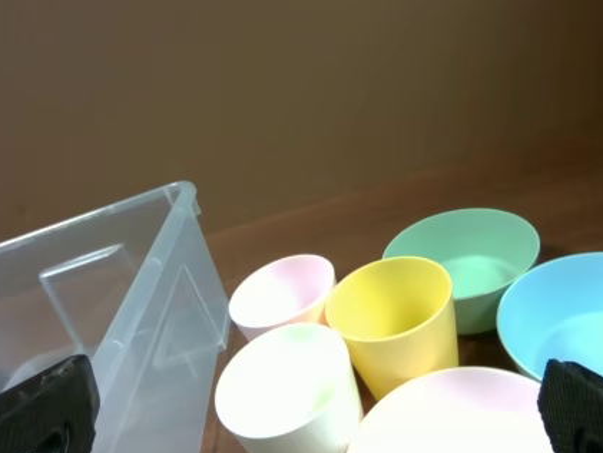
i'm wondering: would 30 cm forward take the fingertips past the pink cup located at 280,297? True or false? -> True.
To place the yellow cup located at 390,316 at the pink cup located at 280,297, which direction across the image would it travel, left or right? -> Left.
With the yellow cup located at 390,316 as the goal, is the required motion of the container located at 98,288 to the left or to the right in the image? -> Right.
